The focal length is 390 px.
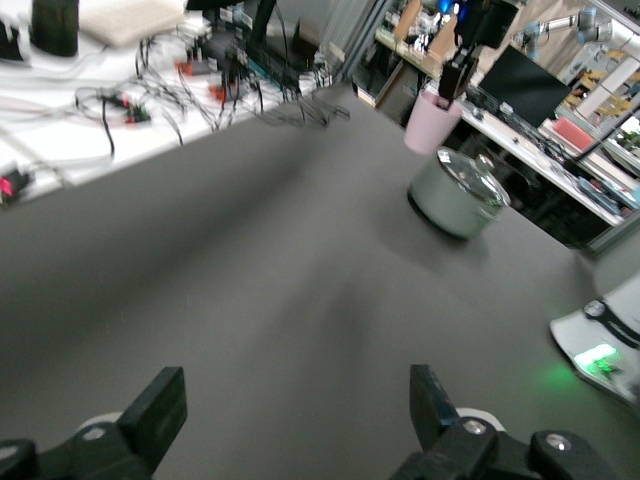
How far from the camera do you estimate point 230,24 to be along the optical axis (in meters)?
1.163

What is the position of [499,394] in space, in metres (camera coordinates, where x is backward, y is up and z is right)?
(-0.702, -0.274, 0.322)

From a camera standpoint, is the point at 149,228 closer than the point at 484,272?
Yes

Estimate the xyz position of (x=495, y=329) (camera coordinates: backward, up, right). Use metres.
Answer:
(-0.845, -0.187, 0.377)

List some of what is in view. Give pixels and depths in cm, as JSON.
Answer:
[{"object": "lidded pot", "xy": [458, 192], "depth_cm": 96.5}]

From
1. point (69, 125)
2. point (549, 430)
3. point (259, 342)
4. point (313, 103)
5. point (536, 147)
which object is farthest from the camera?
point (536, 147)

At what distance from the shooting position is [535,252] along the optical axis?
4.199ft

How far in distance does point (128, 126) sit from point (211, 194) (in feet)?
0.701

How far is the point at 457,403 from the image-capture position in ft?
2.094

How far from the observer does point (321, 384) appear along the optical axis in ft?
1.763

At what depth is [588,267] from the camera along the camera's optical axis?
4.730 feet

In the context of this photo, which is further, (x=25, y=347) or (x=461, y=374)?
(x=461, y=374)

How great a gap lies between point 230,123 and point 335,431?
0.702m

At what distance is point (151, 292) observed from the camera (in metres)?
0.508

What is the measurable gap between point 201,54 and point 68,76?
1.246 feet

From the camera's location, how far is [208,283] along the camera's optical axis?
22.14 inches

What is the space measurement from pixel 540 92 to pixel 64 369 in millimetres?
2984

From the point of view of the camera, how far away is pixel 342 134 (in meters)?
1.173
